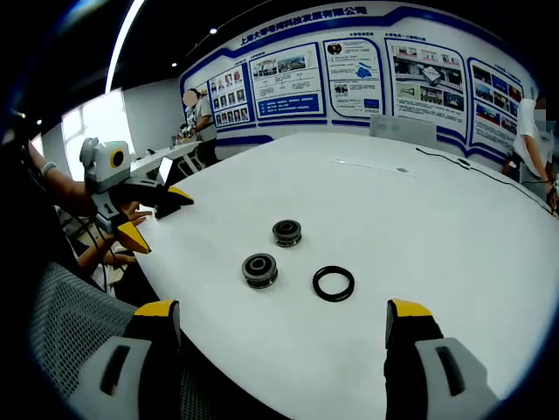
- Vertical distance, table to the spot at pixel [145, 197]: 10.3cm.
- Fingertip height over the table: 5.7cm.
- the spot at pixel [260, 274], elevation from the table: 1.9cm.
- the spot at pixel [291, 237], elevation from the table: 1.6cm.
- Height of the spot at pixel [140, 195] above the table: 10.9cm.
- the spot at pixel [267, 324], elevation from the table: 0.0cm.
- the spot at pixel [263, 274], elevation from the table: 1.9cm.
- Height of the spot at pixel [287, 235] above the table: 1.9cm.
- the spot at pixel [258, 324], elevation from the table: 0.0cm.
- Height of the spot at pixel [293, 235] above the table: 1.8cm.
